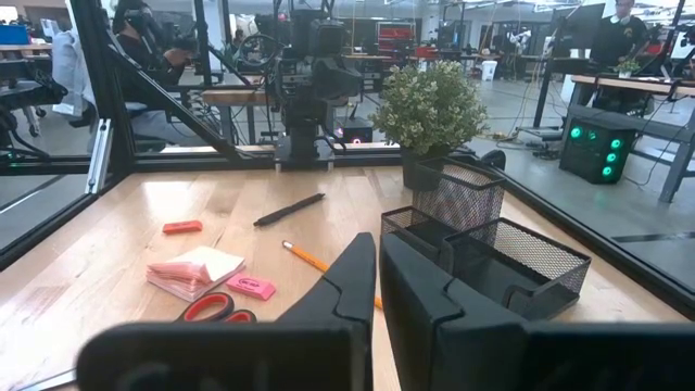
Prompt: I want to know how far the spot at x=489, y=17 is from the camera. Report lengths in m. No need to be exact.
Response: 4.06 metres

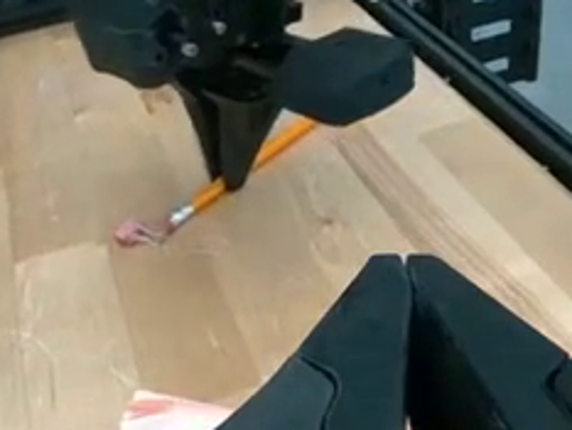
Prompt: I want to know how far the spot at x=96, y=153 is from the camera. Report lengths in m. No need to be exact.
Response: 0.50 metres

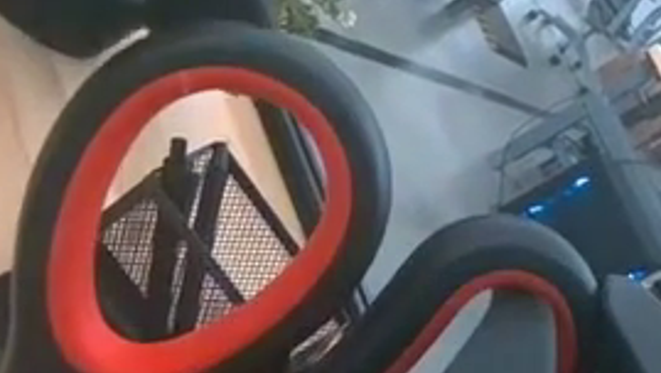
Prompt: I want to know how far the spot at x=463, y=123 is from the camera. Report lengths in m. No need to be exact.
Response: 3.37 metres

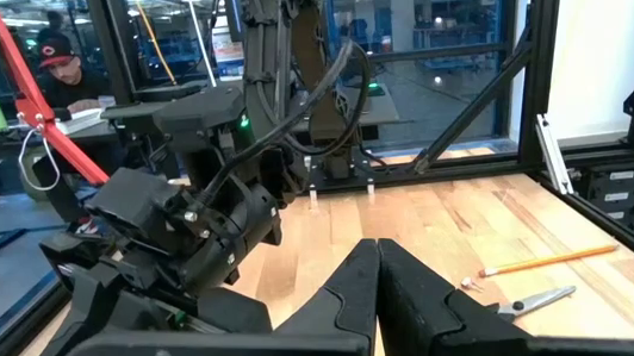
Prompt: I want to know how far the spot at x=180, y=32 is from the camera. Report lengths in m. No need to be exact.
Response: 3.01 metres

